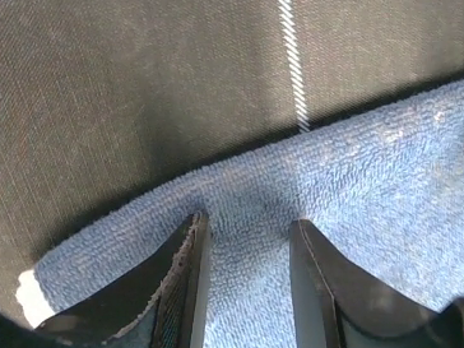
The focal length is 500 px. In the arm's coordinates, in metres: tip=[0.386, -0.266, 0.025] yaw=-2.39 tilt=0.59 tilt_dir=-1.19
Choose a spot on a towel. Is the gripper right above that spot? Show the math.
Towel: at (399, 182)
Where the gripper would land: (247, 225)
Gap right in the image ≈ 0.050 m
Gap up in the image ≈ 0.008 m
Image right, in the arm's axes = (cos(yaw), sin(yaw)) = (cos(-2.39), sin(-2.39)) = (-0.731, -0.683)
Image up, in the arm's axes = (-sin(yaw), cos(yaw)) = (0.683, -0.731)
Move = gap right × image right + gap up × image up = 0.050 × (-0.731, -0.683) + 0.008 × (0.683, -0.731) = (-0.031, -0.040) m
Goal = tip + move = (0.386, -0.266) + (-0.031, -0.040) = (0.355, -0.306) m
Length of the move = √((-0.031)² + (-0.040)²) = 0.051 m
Lined up (within 0.02 m)? 0.051 ≥ 0.02, so no
